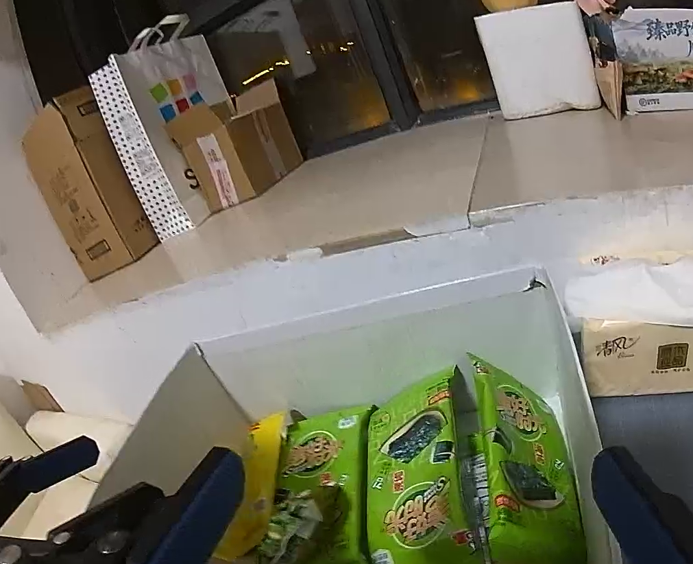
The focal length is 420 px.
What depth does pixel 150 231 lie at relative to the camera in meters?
0.812

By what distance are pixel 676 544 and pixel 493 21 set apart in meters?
0.667

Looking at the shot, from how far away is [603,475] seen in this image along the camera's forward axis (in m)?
0.082

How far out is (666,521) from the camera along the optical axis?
55 millimetres

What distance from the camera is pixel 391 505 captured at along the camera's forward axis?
0.231 meters

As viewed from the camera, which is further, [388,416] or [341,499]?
[388,416]

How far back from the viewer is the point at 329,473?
0.270 m

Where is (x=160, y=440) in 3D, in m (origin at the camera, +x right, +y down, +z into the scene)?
(-0.144, 0.112, 0.279)

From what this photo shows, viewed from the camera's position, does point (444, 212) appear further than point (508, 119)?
No

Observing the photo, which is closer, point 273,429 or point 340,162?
point 273,429

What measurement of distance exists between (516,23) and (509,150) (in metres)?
0.245

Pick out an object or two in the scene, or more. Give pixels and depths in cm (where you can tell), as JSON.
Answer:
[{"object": "tissue pack", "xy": [668, 335], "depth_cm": 21.1}, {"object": "white box", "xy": [558, 322]}]

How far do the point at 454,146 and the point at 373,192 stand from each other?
0.532ft

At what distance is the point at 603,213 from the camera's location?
0.279m

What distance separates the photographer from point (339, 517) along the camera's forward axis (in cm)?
23.5

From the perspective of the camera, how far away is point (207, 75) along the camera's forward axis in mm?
862

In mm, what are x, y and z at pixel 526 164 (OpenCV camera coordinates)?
(179, -125, 392)

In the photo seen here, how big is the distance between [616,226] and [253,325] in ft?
1.256
